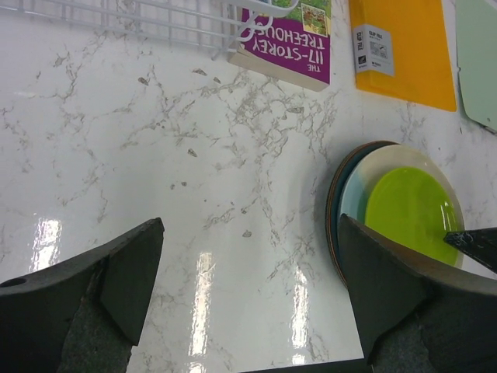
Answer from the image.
jaw tip to the lime-green plate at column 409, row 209 distance = 30 centimeters.
